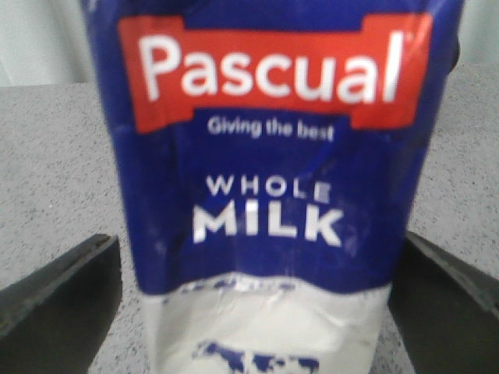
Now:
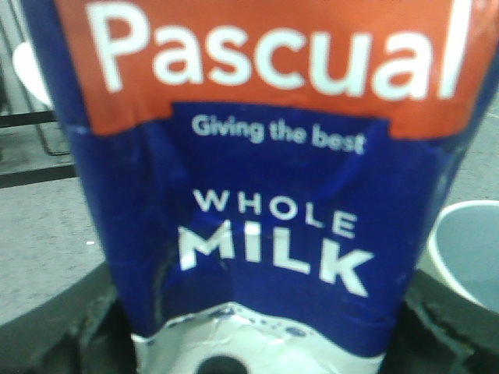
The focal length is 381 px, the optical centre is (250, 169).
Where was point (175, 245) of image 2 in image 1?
moved
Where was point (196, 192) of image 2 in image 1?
moved
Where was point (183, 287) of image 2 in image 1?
moved
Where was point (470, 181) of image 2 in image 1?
out of view
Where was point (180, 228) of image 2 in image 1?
moved
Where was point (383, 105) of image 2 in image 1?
moved
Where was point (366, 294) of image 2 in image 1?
moved
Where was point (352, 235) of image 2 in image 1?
moved
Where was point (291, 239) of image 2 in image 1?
moved
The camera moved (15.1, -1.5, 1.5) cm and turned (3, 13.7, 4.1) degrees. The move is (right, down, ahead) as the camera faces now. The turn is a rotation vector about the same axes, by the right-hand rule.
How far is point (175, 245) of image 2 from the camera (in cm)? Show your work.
Match in image 1: it moved, so can't triangulate
Depth by eye ≈ 7.4 cm
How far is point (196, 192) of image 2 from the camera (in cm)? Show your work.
Match in image 1: it moved, so can't triangulate
Depth by eye ≈ 6.8 cm
